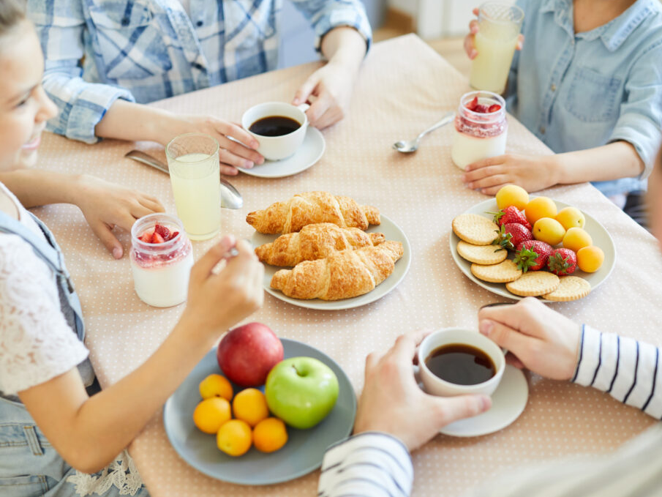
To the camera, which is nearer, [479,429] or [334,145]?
[479,429]

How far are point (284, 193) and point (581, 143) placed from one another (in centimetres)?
81

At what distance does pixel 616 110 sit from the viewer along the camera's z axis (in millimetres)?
1460

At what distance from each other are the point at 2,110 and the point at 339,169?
0.69 meters

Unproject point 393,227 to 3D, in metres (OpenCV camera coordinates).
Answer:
(0.12, -0.04, 1.11)

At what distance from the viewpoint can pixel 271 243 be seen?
1061 mm

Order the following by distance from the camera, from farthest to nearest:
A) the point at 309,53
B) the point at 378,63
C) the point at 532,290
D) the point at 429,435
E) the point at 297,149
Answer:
the point at 309,53 → the point at 378,63 → the point at 297,149 → the point at 532,290 → the point at 429,435

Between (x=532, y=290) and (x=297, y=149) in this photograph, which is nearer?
(x=532, y=290)

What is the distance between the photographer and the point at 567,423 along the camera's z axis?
0.81 metres

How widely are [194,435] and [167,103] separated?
0.92 m

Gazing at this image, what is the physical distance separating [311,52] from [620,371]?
9.06 feet

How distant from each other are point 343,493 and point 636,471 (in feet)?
1.00

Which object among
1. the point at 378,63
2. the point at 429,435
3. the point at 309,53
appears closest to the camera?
the point at 429,435

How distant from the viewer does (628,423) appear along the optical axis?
82 cm

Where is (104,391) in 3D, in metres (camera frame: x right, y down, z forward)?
(-0.29, 0.19, 0.78)

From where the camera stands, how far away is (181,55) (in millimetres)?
1593

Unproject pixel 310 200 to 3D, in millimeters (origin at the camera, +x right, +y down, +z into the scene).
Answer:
(-37, -88, 1098)

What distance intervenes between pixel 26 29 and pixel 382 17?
10.8 feet

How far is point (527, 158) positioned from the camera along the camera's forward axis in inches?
48.3

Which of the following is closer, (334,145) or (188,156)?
(188,156)

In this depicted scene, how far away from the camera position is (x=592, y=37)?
1456mm

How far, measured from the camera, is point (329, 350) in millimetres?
916

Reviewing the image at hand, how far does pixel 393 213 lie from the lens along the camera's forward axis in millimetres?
1173
